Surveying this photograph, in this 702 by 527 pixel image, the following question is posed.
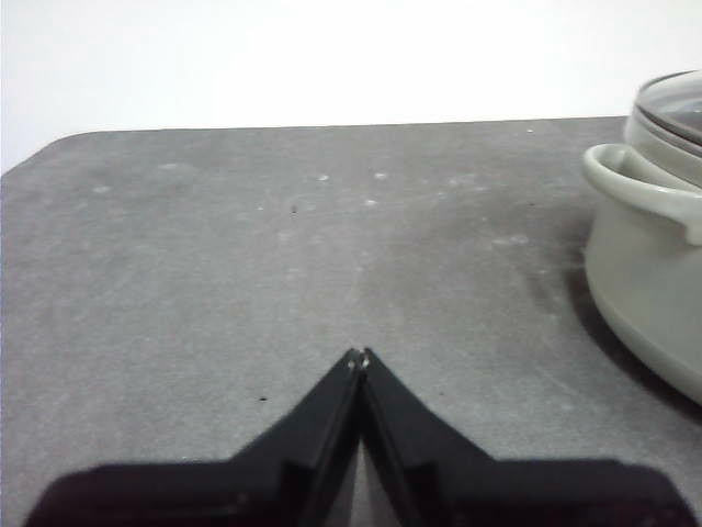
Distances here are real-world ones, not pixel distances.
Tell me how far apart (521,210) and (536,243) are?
0.215 ft

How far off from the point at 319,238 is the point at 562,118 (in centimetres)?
50.3

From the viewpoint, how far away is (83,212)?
0.49m

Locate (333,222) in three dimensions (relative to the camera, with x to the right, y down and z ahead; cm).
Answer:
(-2.4, -4.0, 47.0)

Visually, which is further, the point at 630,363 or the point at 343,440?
the point at 630,363

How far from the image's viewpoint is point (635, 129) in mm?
273

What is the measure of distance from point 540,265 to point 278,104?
48.1cm

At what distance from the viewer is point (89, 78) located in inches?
27.52

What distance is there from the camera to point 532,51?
2.309 ft

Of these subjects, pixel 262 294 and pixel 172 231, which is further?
pixel 172 231

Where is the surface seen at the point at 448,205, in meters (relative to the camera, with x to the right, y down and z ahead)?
(0.089, -0.058, 0.497)

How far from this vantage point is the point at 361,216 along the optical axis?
0.48m

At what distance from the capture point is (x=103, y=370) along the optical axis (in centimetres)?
30.7

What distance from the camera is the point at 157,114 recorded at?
729mm

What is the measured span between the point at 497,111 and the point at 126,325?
0.61 m

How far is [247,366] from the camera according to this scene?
30.8 centimetres

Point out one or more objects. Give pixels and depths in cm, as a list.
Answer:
- pot [646,275]: 26.0 cm

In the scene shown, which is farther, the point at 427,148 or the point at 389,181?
the point at 427,148
